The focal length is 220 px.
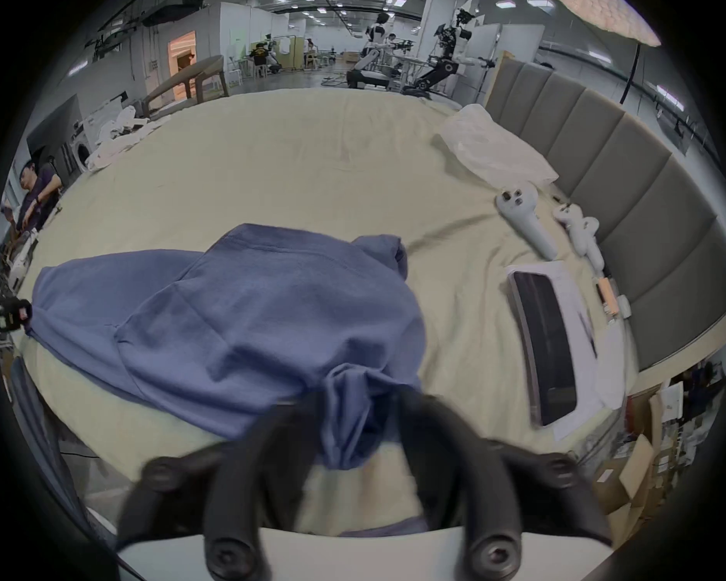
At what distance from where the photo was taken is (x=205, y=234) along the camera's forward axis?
0.625ft

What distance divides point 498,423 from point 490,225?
0.787 feet

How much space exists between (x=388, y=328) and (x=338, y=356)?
0.050 metres

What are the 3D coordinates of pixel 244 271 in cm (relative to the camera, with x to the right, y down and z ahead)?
(-12.4, -2.0, 20.9)

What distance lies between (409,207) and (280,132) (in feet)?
0.999

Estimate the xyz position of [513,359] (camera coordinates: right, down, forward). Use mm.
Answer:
(137, 62, 164)

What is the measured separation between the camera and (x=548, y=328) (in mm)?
178

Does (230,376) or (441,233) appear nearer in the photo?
(230,376)

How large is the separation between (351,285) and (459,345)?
4.32 inches

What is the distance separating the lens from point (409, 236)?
8.67 inches

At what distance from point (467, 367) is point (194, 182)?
0.405 meters

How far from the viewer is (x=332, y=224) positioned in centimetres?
21.5

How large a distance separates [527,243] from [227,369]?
0.397m

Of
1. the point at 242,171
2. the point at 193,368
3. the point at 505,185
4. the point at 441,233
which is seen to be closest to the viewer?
the point at 193,368

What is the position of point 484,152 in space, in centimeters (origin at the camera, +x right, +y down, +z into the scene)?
(21.5, -24.6, 30.1)

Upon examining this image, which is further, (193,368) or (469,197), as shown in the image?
(469,197)

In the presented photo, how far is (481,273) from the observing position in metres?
0.210

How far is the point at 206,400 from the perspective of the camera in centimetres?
14.4

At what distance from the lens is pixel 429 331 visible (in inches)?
6.69

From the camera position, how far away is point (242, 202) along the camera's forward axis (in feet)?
0.720

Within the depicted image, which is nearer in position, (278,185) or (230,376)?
(230,376)

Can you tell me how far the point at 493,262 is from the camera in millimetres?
223

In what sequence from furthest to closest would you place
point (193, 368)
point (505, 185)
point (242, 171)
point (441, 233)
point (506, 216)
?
point (505, 185)
point (506, 216)
point (242, 171)
point (441, 233)
point (193, 368)
